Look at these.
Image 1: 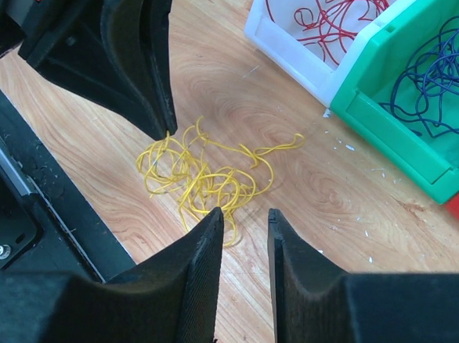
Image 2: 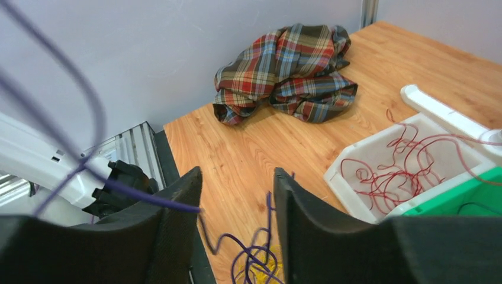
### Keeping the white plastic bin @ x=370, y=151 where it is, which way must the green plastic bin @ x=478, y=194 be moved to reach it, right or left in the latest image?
left

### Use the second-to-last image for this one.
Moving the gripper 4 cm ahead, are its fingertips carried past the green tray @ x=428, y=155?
no

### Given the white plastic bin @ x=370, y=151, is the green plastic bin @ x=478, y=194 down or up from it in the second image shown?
down

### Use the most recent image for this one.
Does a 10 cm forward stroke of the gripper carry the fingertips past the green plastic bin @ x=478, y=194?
yes

